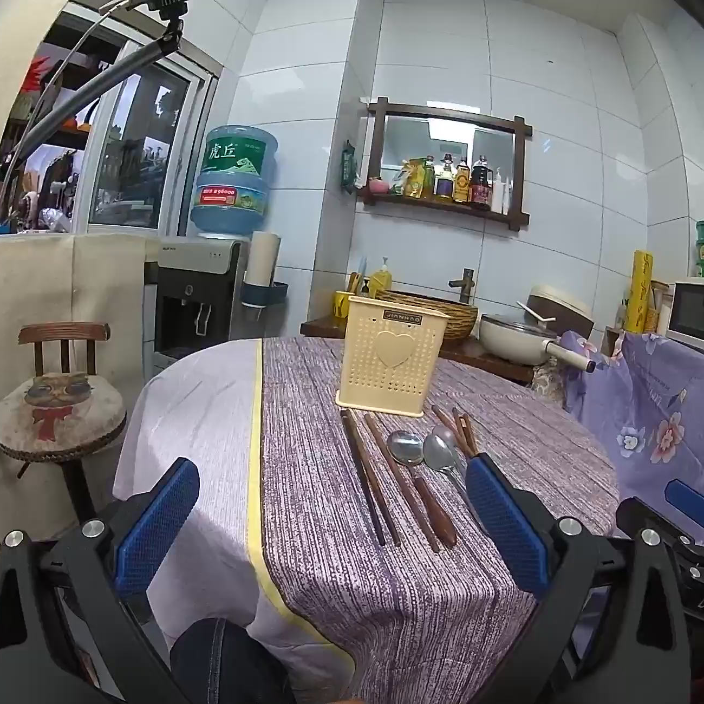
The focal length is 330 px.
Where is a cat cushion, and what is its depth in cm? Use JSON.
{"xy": [58, 411], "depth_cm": 47.1}
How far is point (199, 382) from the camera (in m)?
0.478
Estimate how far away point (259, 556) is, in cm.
20.2
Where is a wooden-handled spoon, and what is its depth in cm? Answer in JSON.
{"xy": [418, 476], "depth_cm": 32.6}
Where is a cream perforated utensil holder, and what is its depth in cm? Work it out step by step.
Location: (390, 362)
Endpoints: (344, 350), (434, 364)
Apparent size = sqrt((434 - 344)^2 + (364 - 350)^2) = 91 px
Physical size ≈ 12.9 cm
Distance from the camera = focal length * physical size / apparent size = 330 * 12.9 / 91 = 46.8 cm
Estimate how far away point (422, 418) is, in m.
0.476
